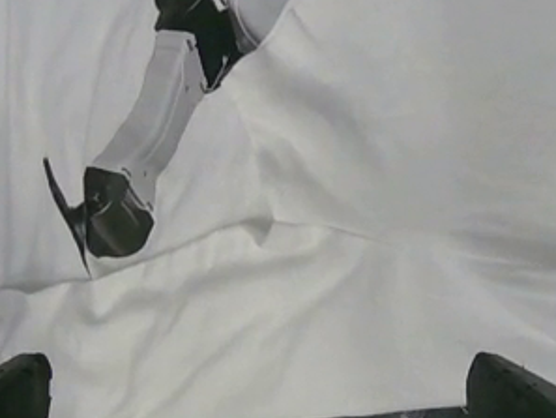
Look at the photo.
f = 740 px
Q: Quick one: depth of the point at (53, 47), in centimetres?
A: 45.5 cm
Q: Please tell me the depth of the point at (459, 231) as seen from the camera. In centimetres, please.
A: 29.2 cm
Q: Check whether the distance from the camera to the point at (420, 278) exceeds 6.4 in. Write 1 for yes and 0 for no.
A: 1
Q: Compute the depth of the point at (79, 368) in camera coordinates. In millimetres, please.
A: 483 mm
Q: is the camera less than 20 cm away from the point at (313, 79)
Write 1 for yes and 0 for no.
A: 0
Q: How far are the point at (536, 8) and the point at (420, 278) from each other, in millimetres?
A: 113 mm
